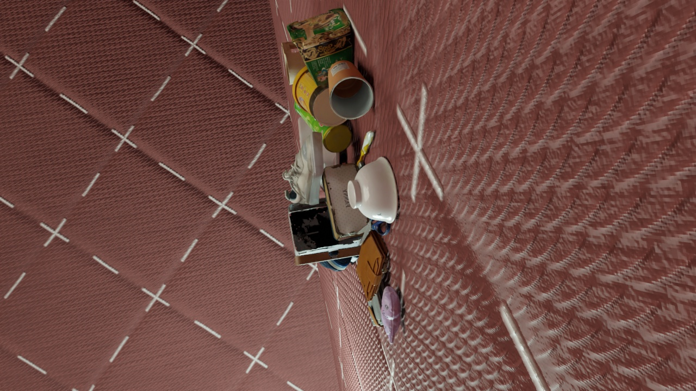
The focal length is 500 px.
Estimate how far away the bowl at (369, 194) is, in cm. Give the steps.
Opposite edges: (379, 157), (379, 221)
Physical span ≈ 11.3 cm
Span in the image = 221 - 157 = 64 px
Distance from the camera = focal length · physical span / span in the image = 500 · 11.3 / 64 = 88.3 cm
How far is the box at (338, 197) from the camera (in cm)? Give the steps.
Opposite edges: (337, 164), (353, 237)
Physical span ≈ 17.0 cm
Span in the image = √((353 - 337)² + (237 - 164)²) = 75 px
Distance from the camera = focal length · physical span / span in the image = 500 · 17.0 / 75 = 113.3 cm
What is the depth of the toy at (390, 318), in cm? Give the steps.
Opposite edges: (390, 286), (390, 343)
Physical span ≈ 11.1 cm
Span in the image = 343 - 286 = 57 px
Distance from the camera = focal length · physical span / span in the image = 500 · 11.1 / 57 = 97.4 cm
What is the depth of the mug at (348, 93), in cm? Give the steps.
Opposite edges: (348, 60), (348, 119)
Physical span ≈ 10.8 cm
Span in the image = 119 - 60 = 59 px
Distance from the camera = focal length · physical span / span in the image = 500 · 10.8 / 59 = 91.5 cm
